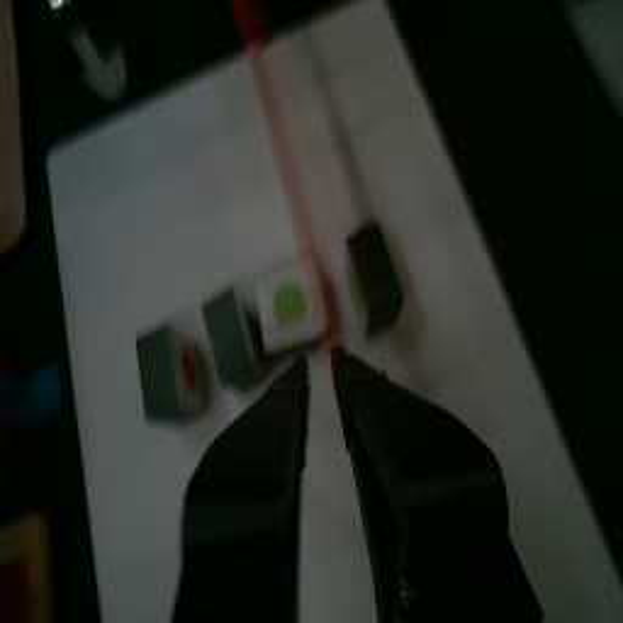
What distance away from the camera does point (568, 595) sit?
20.8 centimetres

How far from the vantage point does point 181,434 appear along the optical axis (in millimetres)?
242

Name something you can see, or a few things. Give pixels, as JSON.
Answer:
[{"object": "knife", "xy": [273, 122]}]
